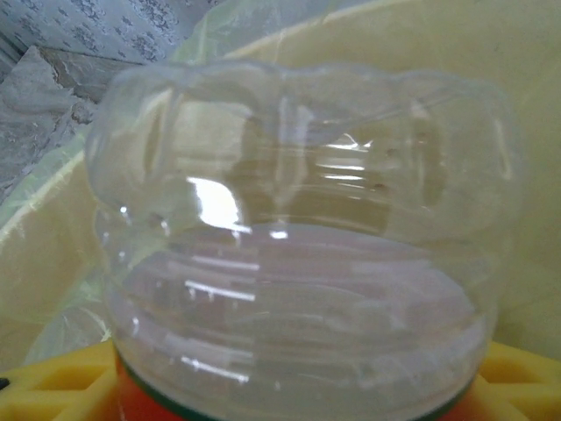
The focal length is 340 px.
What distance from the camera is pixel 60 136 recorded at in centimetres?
50.3

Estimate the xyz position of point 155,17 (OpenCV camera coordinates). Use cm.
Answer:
(-15.8, -24.3, 42.5)

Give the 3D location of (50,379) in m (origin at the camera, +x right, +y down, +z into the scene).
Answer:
(-0.045, 0.033, 0.066)

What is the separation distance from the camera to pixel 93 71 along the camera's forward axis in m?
0.54

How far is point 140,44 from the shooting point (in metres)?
0.49

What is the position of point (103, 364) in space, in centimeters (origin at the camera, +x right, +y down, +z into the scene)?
(-3.7, 3.2, 7.0)

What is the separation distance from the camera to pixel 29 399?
58 millimetres

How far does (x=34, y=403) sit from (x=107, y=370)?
13mm

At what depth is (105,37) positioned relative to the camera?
0.50 metres

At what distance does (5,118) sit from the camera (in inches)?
21.18

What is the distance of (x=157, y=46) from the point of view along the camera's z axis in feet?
1.57

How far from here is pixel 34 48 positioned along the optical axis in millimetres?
592

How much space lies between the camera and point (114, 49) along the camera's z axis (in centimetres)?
52.2

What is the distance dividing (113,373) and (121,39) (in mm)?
547

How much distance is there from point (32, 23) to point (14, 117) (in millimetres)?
152

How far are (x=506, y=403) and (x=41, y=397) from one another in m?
0.08
